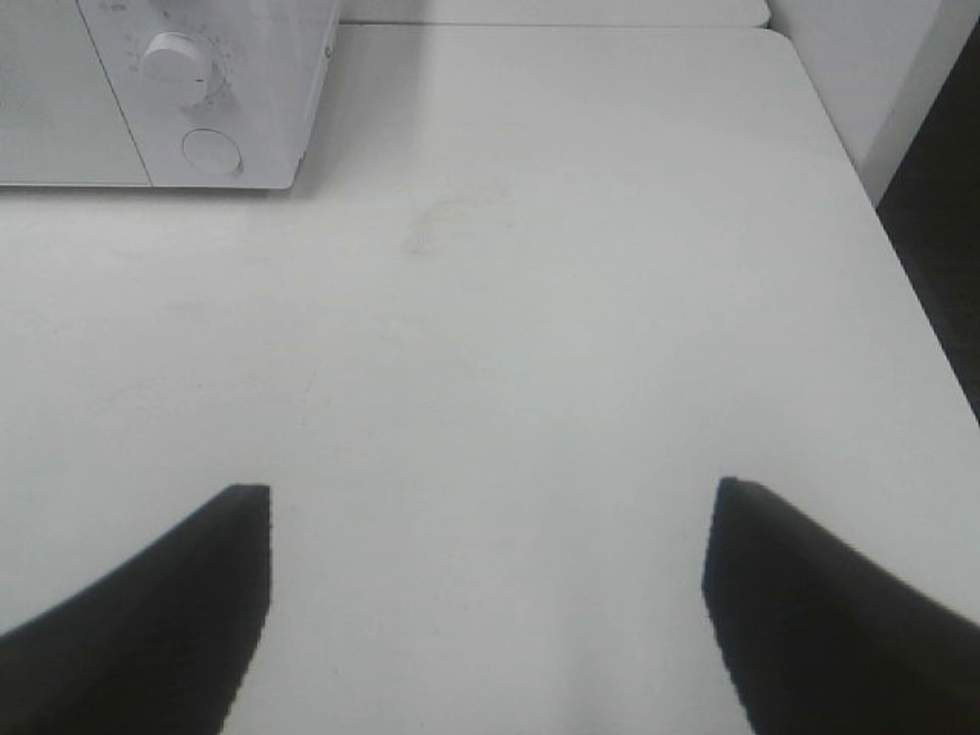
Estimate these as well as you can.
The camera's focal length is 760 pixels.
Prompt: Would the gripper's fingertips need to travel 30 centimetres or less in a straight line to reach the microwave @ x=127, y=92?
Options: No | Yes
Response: No

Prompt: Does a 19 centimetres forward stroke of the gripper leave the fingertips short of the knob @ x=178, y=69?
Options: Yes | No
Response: Yes

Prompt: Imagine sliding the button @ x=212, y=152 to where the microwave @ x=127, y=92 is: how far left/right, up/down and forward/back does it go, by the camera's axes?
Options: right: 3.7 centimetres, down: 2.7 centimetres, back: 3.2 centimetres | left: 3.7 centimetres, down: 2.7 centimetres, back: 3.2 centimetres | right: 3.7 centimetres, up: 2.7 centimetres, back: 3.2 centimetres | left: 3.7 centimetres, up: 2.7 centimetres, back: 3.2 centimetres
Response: left: 3.7 centimetres, up: 2.7 centimetres, back: 3.2 centimetres

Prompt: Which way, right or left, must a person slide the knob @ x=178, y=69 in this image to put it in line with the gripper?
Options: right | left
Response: right

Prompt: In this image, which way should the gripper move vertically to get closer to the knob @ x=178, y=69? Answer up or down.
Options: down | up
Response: up

